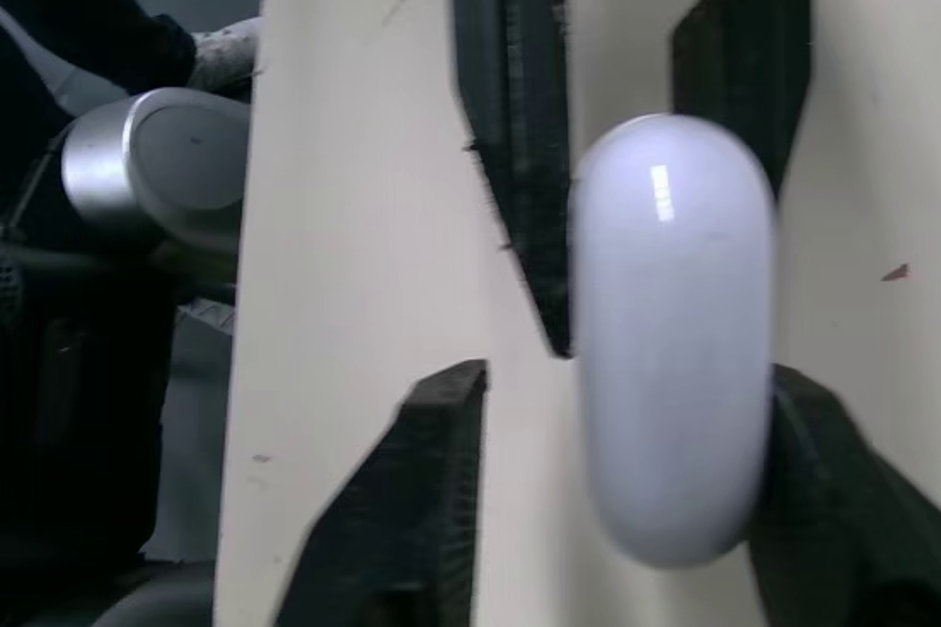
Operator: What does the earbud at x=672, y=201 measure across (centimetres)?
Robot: 2.2 cm.
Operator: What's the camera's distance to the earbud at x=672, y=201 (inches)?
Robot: 2.6 in.
